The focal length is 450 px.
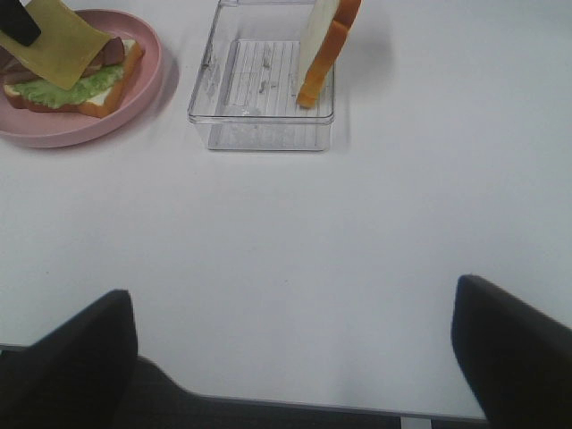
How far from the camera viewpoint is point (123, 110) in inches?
17.14

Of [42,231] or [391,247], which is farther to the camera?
[42,231]

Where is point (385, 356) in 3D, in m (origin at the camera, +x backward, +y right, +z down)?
(-0.311, 0.069, 0.109)

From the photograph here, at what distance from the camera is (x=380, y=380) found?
30.2 centimetres

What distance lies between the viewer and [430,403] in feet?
0.959

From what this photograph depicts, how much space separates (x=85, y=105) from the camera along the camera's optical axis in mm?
447

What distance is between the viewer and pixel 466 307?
0.367ft

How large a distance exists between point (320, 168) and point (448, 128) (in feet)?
0.428

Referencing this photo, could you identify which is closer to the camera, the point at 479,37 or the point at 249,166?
the point at 249,166

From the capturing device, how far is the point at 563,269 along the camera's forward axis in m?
0.339

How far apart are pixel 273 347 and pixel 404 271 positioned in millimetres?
115

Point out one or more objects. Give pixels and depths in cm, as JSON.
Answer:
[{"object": "leaning bread", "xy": [325, 36], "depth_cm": 38.6}, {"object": "plate", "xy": [153, 85], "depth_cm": 46.0}]

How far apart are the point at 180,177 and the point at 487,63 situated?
340 mm

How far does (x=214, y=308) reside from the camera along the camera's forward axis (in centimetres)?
33.8

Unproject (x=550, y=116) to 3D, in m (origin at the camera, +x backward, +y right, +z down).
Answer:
(-0.428, 0.251, -0.077)

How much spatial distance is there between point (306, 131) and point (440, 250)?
0.152 metres

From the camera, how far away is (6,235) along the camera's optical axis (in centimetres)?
39.0

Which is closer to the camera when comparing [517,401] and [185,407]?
[517,401]
